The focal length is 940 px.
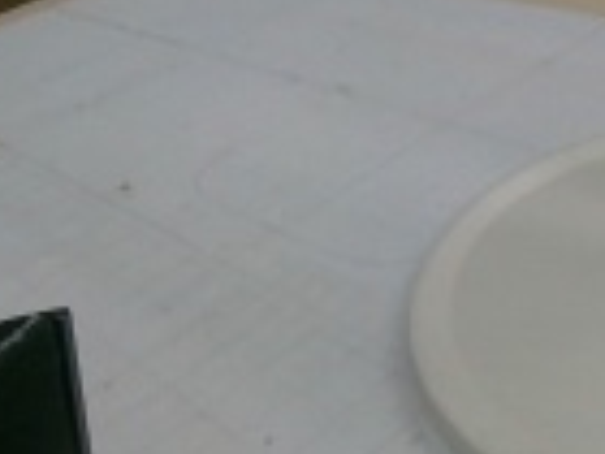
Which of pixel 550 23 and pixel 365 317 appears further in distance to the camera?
pixel 550 23

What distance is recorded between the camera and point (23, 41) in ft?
2.152

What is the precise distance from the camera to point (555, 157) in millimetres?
348

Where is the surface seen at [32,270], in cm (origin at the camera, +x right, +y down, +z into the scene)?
(-10.5, 1.8, 39.2)

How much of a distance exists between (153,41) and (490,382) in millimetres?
410

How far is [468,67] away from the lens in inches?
18.37

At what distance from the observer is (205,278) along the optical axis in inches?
14.03

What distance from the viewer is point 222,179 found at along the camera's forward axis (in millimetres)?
422

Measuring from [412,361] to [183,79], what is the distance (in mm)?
293

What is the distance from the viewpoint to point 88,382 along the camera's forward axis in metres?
0.318

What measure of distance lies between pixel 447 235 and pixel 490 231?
1.5 cm

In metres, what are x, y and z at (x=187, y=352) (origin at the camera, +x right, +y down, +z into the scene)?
(-0.037, 0.042, 0.318)

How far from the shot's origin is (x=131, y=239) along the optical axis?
15.49 inches

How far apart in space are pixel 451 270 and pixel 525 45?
0.214m

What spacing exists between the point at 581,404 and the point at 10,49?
0.513m

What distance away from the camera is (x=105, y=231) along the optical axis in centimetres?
40.6

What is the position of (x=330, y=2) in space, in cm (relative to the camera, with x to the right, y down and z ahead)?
(2.0, -13.8, 59.8)

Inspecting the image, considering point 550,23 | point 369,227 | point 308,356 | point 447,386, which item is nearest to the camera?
point 447,386

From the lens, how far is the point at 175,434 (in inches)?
11.21

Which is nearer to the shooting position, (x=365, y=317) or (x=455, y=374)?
(x=455, y=374)

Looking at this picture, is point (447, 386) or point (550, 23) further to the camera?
point (550, 23)

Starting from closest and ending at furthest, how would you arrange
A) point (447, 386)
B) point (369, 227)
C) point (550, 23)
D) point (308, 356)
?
point (447, 386) < point (308, 356) < point (369, 227) < point (550, 23)
